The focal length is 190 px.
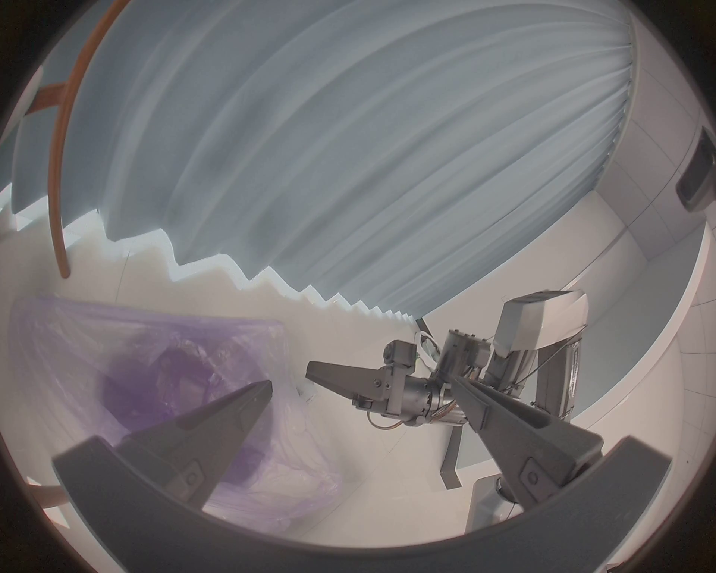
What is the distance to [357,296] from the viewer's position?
1078mm

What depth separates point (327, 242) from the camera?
657mm

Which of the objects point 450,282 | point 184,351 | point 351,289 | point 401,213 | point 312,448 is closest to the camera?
point 184,351

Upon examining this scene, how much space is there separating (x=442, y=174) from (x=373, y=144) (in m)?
0.266

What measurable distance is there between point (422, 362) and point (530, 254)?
155.8 cm

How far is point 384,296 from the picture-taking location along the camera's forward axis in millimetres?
1211

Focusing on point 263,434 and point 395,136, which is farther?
point 395,136

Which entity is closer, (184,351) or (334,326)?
(184,351)

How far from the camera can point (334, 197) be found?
1.515 feet

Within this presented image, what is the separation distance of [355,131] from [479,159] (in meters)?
0.440

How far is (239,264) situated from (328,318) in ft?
1.517

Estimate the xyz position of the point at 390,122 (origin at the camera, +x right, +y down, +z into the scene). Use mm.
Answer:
(78, -385, 365)

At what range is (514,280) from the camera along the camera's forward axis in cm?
163.8

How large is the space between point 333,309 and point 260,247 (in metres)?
0.513

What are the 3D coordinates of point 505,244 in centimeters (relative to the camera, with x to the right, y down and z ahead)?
(113.0, -32.6, 123.8)

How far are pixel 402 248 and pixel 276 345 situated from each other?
690mm

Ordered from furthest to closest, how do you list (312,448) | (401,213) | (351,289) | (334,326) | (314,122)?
(351,289)
(334,326)
(401,213)
(314,122)
(312,448)

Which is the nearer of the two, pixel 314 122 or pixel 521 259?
pixel 314 122

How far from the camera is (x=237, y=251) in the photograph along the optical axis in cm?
55.4

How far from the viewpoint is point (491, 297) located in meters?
1.757

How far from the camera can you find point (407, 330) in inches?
68.36

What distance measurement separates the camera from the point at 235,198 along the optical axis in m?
0.370

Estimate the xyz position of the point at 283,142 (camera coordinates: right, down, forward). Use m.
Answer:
(-0.148, -0.288, 0.316)
